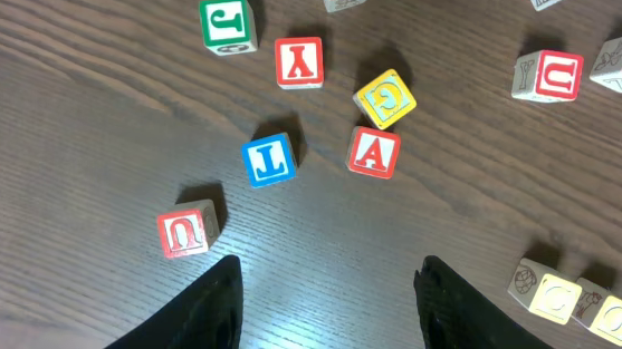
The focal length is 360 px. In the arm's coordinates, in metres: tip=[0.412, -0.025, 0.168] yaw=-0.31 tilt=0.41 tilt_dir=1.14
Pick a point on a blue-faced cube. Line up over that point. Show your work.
Blue-faced cube: pixel (269, 158)
Spot straight below the gripper: (313, 181)
Gap right in the picture ~ -0.029 m
Gap up in the picture ~ 0.019 m
Picture right, in the arm's axes = (cos(yaw), sin(yaw)) = (cos(-0.31), sin(-0.31)) = (0.952, -0.305)
Picture up, in the arm's axes = (-sin(yaw), cos(yaw)) = (0.305, 0.952)
Move = gap right * picture right + gap up * picture up = -0.029 * (0.952, -0.305) + 0.019 * (0.305, 0.952) = (-0.022, 0.027) m
Target = tip + move = (0.412, -0.025) + (-0.022, 0.027) = (0.390, 0.002) m
Distance to move = sqrt((-0.022)**2 + 0.027**2) = 0.035 m
Already lined up (within 0.02 m)? 0.035 >= 0.02, so no
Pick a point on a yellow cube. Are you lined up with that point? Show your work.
Yellow cube: pixel (383, 98)
Spot straight below the gripper: (313, 181)
Gap right in the picture ~ 0.045 m
Gap up in the picture ~ 0.060 m
Picture right, in the arm's axes = (cos(yaw), sin(yaw)) = (cos(-0.31), sin(-0.31)) = (0.952, -0.305)
Picture up, in the arm's axes = (-sin(yaw), cos(yaw)) = (0.305, 0.952)
Move = gap right * picture right + gap up * picture up = 0.045 * (0.952, -0.305) + 0.060 * (0.305, 0.952) = (0.061, 0.043) m
Target = tip + move = (0.412, -0.025) + (0.061, 0.043) = (0.473, 0.018) m
Distance to move = sqrt(0.061**2 + 0.043**2) = 0.075 m
Lined up (within 0.02 m)? 0.075 >= 0.02, so no
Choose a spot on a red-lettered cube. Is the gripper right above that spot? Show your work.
Red-lettered cube: pixel (298, 51)
Spot straight below the gripper: (313, 181)
Gap right in the picture ~ -0.011 m
Gap up in the picture ~ 0.089 m
Picture right, in the arm's axes = (cos(yaw), sin(yaw)) = (cos(-0.31), sin(-0.31)) = (0.952, -0.305)
Picture up, in the arm's axes = (-sin(yaw), cos(yaw)) = (0.305, 0.952)
Move = gap right * picture right + gap up * picture up = -0.011 * (0.952, -0.305) + 0.089 * (0.305, 0.952) = (0.017, 0.088) m
Target = tip + move = (0.412, -0.025) + (0.017, 0.088) = (0.429, 0.063) m
Distance to move = sqrt(0.017**2 + 0.088**2) = 0.090 m
Lined up (within 0.02 m)? 0.090 >= 0.02, so no
